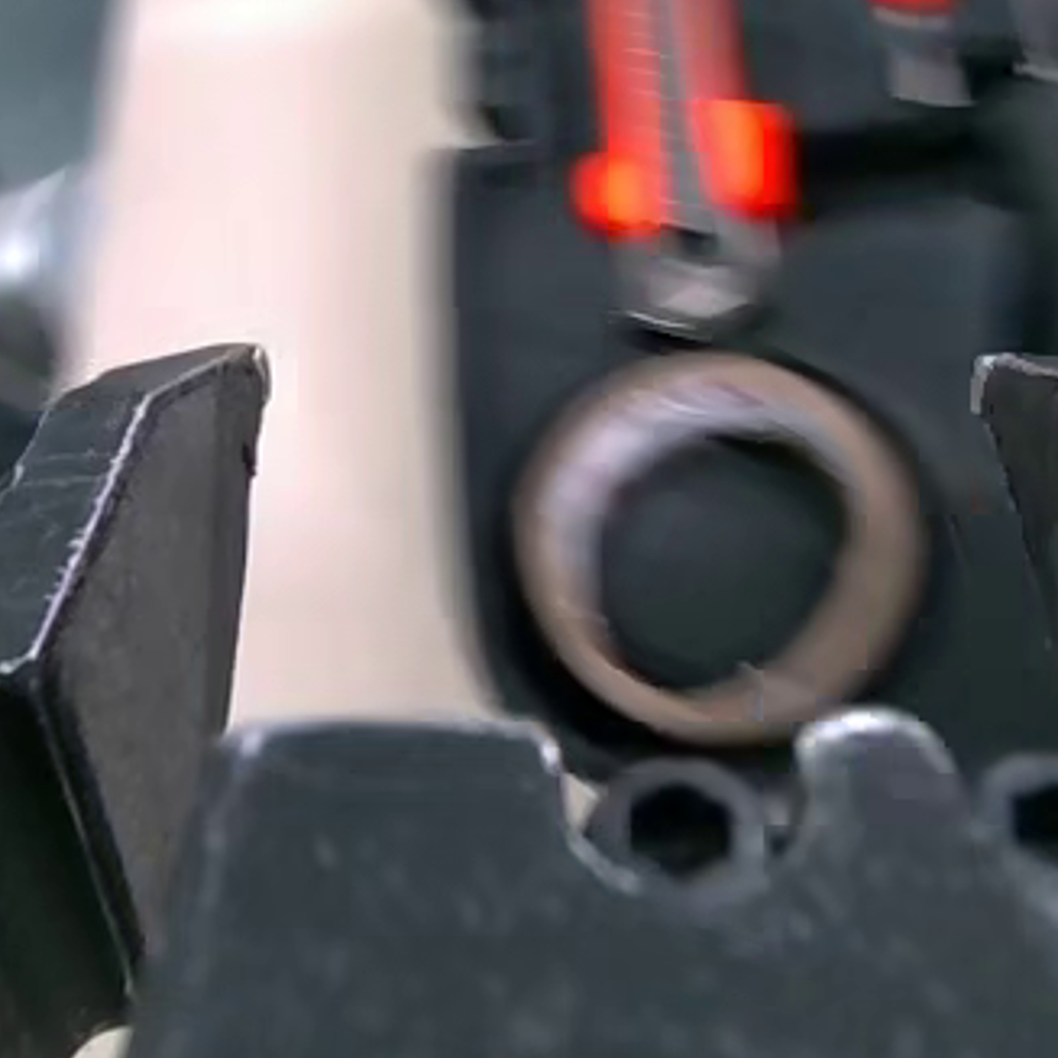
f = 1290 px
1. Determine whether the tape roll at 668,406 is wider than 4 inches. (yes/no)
No
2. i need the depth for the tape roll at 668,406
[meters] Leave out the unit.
0.176
